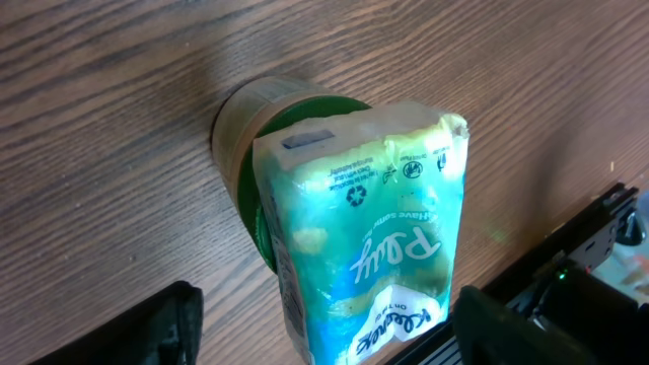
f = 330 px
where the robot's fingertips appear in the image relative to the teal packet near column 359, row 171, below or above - Below.
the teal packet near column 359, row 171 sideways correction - Right: 0.8 centimeters.
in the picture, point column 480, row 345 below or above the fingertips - Below.
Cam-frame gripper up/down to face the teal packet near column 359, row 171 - Up.
